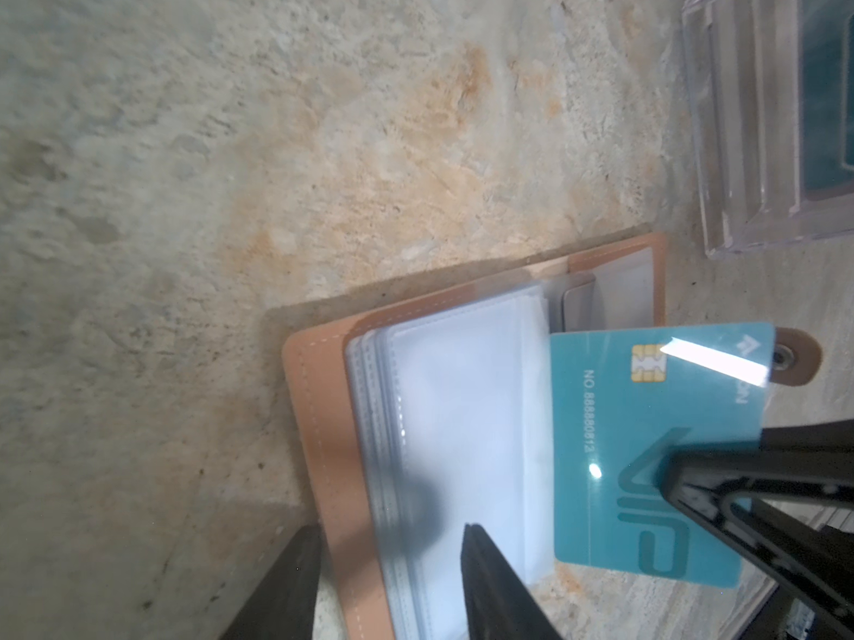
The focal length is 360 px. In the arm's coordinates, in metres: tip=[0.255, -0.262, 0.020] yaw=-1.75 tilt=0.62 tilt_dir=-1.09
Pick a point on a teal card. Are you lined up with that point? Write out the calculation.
Teal card: pixel (653, 390)
Going straight down, the gripper lands at: (383, 525)
Gap right in the image ≈ 0.077 m
Gap up in the image ≈ 0.032 m
Image right, in the arm's axes = (cos(yaw), sin(yaw)) = (cos(-1.75), sin(-1.75)) = (-0.178, -0.984)
Image up, in the arm's axes = (-sin(yaw), cos(yaw)) = (0.984, -0.178)
Move = gap right * image right + gap up * image up = 0.077 * (-0.178, -0.984) + 0.032 * (0.984, -0.178) = (0.018, -0.081) m
New position = tip + move = (0.255, -0.262) + (0.018, -0.081) = (0.273, -0.343) m
Length of the move = sqrt(0.018^2 + (-0.081)^2) = 0.083 m
Lined up (within 0.02 m)? 0.083 >= 0.02, so no
